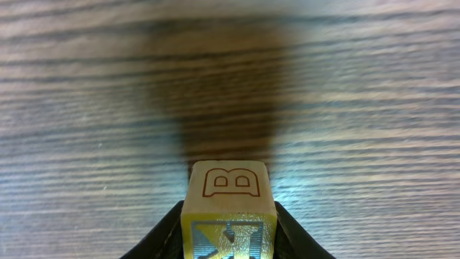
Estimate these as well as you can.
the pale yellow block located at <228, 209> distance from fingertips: 22 mm.
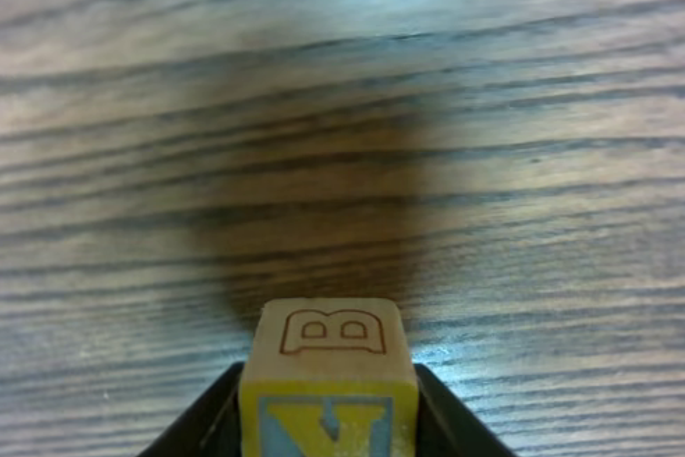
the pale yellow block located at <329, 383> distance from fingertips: 21 mm.
